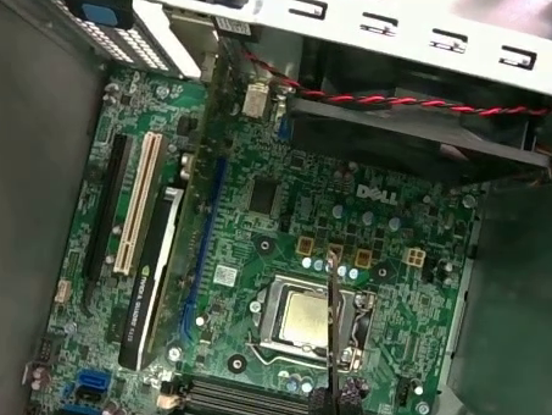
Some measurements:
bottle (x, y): bottle not visible
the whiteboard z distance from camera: whiteboard not found
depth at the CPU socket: 29 centimetres
